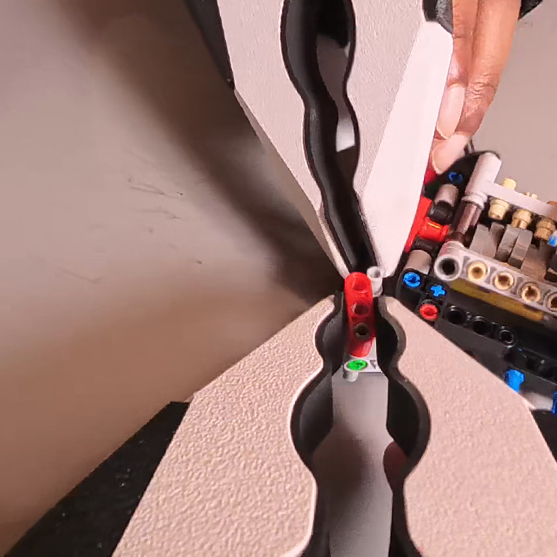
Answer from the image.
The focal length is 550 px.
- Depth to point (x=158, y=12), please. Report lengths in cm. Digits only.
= 27
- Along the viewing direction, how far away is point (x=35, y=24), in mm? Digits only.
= 269
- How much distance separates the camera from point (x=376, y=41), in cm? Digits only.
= 14
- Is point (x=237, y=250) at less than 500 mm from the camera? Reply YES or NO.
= YES
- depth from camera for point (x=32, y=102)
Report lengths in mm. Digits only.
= 243
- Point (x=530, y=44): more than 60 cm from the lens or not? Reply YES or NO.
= NO
